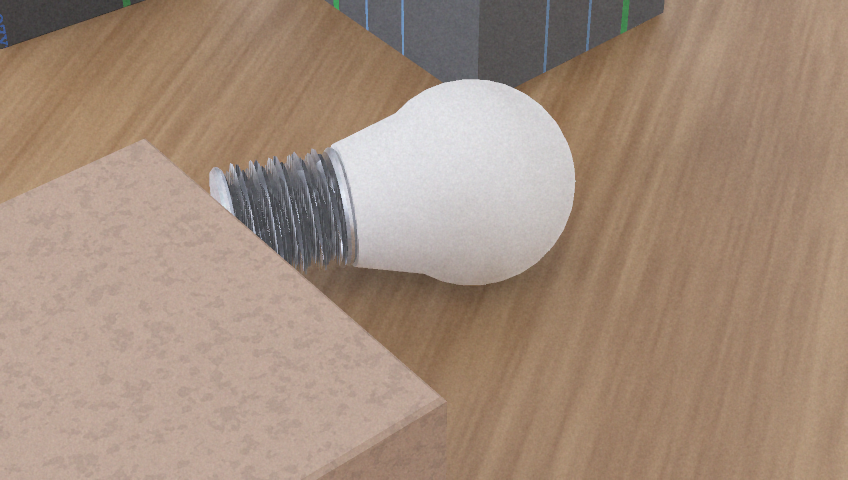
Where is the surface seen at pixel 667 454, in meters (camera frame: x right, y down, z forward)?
(0.047, 0.042, 0.334)

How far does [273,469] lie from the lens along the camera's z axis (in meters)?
0.243

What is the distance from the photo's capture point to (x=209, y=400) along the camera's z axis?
253mm

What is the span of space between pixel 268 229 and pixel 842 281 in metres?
0.126

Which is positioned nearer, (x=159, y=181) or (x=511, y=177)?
(x=159, y=181)

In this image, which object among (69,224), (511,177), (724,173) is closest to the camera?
(69,224)

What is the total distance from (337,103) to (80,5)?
3.02 inches

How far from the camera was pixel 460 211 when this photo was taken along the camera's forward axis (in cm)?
34.2

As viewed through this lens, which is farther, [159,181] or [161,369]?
[159,181]

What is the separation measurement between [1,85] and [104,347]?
18.4 cm

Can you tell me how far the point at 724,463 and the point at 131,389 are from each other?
0.129m

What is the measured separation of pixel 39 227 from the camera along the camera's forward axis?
28.3 cm

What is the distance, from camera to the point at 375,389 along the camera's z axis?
25.5cm

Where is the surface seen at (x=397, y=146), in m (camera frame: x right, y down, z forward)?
(-0.005, -0.019, 0.347)

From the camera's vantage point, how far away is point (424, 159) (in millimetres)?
344

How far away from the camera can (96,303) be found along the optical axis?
0.269 m

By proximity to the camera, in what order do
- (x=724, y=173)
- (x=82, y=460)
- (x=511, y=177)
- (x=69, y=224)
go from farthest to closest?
1. (x=724, y=173)
2. (x=511, y=177)
3. (x=69, y=224)
4. (x=82, y=460)

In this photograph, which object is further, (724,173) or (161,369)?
(724,173)

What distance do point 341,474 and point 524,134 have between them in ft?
0.390

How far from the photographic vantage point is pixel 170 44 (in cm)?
44.1

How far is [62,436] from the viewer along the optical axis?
247 mm

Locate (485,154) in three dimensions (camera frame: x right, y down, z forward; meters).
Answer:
(0.012, -0.017, 0.342)

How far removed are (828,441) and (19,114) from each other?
20.8cm
